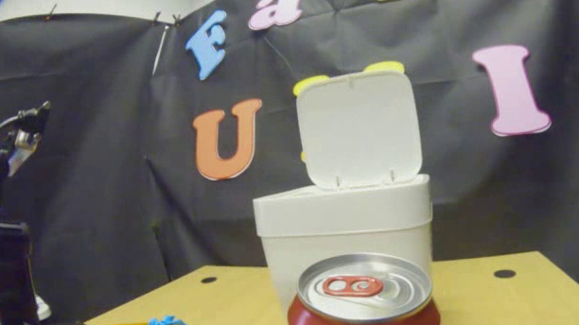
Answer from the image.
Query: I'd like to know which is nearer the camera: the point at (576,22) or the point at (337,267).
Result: The point at (337,267)
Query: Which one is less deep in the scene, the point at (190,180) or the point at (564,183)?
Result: The point at (564,183)
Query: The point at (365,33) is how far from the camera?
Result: ~89.2 cm
